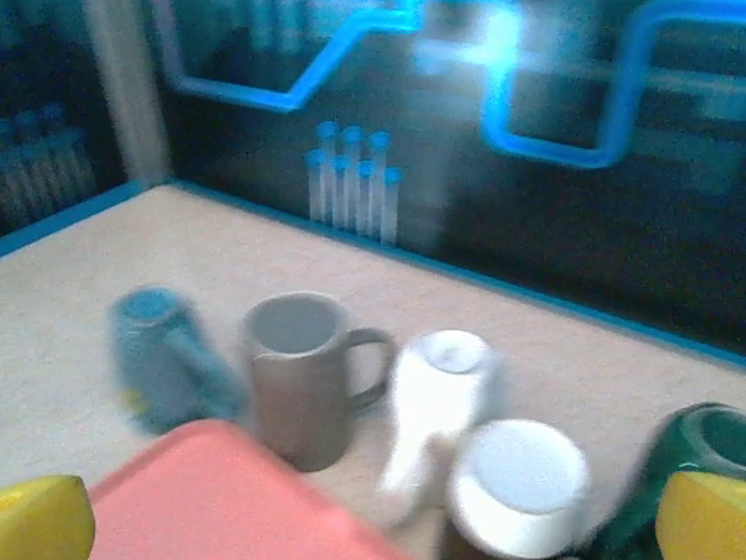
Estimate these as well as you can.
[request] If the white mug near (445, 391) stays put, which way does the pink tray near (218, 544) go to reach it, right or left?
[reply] right
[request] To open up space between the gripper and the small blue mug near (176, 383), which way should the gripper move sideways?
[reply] right
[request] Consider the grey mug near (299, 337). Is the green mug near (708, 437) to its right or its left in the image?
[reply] right
